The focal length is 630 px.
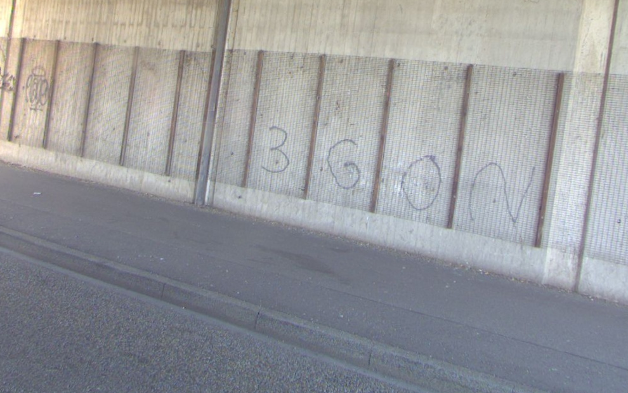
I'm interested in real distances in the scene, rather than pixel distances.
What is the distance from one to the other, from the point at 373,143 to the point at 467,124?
4.25 ft

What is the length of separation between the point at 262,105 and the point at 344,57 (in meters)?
1.48

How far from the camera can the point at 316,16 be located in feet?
29.2

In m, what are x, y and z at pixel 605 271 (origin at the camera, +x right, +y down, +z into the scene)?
(3.23, 0.78, 7.23)

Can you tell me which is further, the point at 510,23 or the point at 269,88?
the point at 269,88

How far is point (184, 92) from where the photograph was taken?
395 inches

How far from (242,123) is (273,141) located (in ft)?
2.09

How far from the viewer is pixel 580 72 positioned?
7.32 m

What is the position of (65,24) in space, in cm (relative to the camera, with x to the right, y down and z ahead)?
(-474, -314, 1147)

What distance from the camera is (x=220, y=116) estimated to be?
974 cm

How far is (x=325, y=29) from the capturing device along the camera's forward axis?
8839 millimetres

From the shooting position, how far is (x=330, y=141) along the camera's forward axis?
8.83 metres

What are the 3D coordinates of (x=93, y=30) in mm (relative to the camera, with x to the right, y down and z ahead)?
(-4053, -2915, 11109)

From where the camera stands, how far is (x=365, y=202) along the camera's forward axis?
860 centimetres

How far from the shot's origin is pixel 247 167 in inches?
371

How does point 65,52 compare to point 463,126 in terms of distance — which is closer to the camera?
point 463,126

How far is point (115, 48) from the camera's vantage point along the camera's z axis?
10.9 metres

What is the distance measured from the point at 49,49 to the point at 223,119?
444 cm

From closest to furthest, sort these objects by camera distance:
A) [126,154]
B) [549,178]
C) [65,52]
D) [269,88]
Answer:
[549,178] → [269,88] → [126,154] → [65,52]

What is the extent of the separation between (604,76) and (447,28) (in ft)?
6.35

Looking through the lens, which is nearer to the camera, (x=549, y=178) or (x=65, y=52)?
(x=549, y=178)

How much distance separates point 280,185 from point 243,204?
704 mm

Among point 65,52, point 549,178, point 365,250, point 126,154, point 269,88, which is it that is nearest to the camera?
point 549,178
